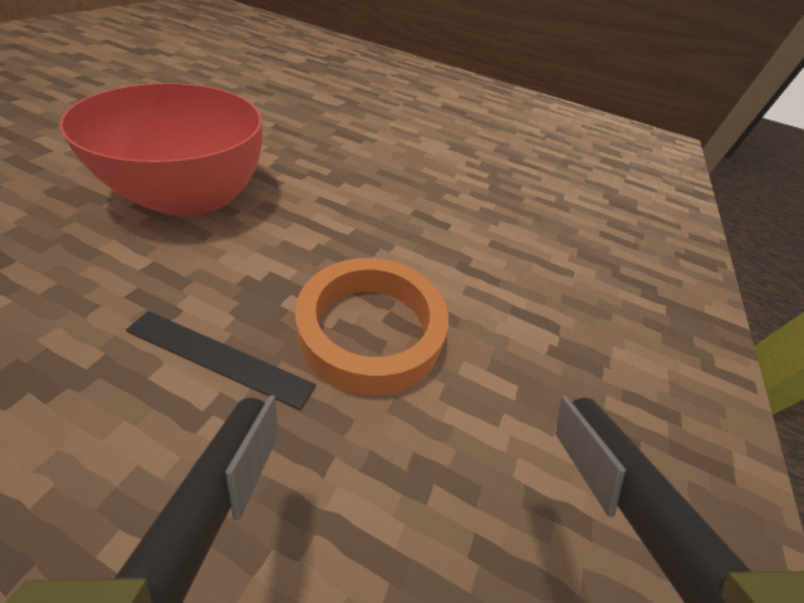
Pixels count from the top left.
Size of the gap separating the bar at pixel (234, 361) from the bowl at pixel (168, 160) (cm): 8.9
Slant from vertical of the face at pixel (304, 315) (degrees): 90
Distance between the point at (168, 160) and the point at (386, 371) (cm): 20.8
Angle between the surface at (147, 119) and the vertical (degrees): 19
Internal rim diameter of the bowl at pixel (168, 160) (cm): 13.5
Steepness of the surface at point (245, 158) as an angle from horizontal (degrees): 80
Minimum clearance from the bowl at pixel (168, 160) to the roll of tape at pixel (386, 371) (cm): 11.0
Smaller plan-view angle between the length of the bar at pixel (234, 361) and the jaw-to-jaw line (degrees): 22
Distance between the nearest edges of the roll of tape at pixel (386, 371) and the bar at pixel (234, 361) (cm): 0.6
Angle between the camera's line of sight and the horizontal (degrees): 47
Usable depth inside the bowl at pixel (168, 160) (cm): 6.4
